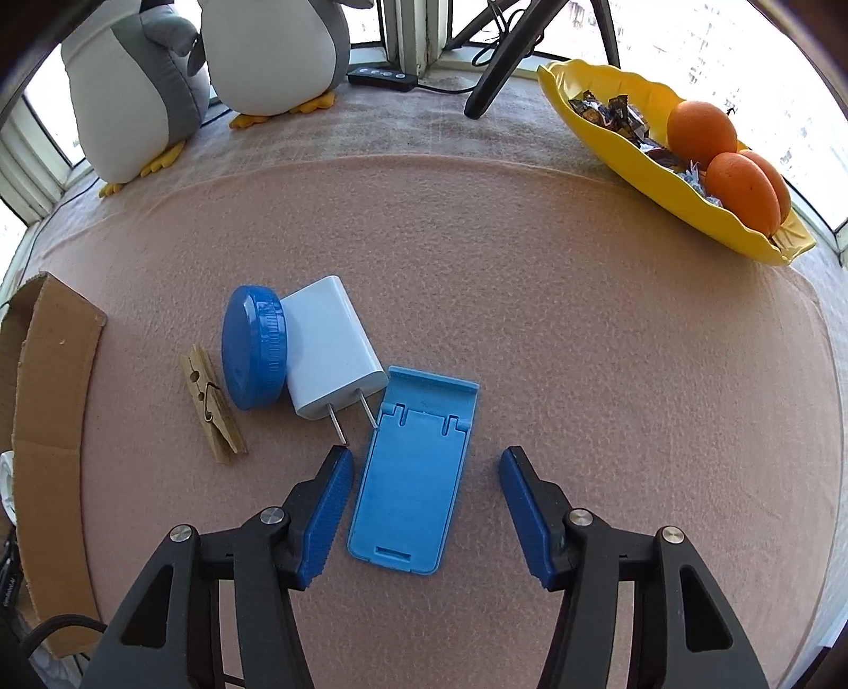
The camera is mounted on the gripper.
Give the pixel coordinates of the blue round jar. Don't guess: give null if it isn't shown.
(255, 347)
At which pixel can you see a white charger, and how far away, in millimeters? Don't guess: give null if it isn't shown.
(332, 345), 114 mm
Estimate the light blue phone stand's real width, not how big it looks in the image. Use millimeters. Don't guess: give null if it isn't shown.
Approx. 36 mm.
